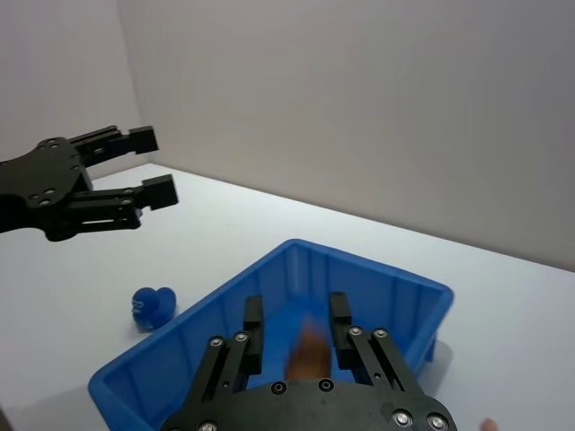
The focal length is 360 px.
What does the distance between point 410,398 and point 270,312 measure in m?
0.289

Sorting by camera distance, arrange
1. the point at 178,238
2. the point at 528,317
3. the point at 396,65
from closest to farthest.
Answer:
1. the point at 528,317
2. the point at 396,65
3. the point at 178,238

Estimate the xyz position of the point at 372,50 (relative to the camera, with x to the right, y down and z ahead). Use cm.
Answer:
(11.8, -22.6, 48.1)

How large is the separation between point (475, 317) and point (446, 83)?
0.284 meters

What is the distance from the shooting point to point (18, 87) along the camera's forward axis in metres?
0.681

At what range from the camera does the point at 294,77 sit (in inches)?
22.38

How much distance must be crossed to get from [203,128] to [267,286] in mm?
490

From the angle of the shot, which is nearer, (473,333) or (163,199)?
(163,199)

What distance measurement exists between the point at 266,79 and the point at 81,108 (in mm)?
450

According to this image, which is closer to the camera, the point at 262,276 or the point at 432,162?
the point at 262,276

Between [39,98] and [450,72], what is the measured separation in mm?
758

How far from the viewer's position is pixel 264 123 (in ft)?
2.109

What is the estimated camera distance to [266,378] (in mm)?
317

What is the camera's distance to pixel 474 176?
1.516ft

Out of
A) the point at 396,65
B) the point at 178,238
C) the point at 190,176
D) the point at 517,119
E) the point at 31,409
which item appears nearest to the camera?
the point at 31,409

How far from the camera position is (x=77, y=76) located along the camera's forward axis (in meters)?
0.747

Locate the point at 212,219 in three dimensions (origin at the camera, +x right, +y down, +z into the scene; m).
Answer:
(-0.127, 0.006, 0.609)

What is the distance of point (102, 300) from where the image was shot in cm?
44.2

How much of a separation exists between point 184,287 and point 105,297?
0.100 meters

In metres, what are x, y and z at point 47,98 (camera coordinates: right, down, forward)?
(-0.491, -0.242, 0.720)

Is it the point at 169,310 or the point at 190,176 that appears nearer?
the point at 169,310

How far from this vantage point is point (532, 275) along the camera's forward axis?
42.2cm

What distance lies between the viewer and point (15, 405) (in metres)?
0.322
